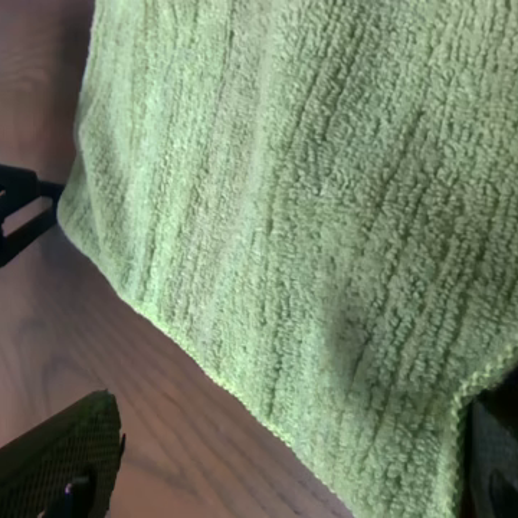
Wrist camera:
How much should the claw move across and up or down to aim at the green cloth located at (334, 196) in cm? Round it. Say it as you would aloud.

right: one centimetre, up: four centimetres

What is the depth gap between the gripper fingertips and the green cloth, along the approach direction only in cm? Round it. Say it as you would aloud.

four centimetres

